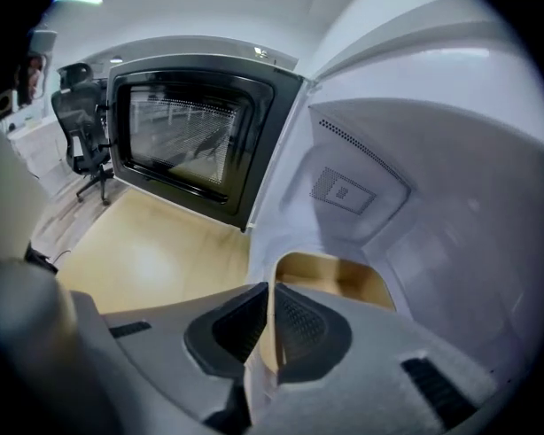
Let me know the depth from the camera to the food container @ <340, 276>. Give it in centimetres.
16.2
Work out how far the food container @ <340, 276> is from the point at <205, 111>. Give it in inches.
11.4
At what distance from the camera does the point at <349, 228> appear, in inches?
10.6
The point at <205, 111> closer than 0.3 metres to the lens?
Yep.
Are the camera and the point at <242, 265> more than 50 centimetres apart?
Nope.
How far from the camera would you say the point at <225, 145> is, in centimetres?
17.2
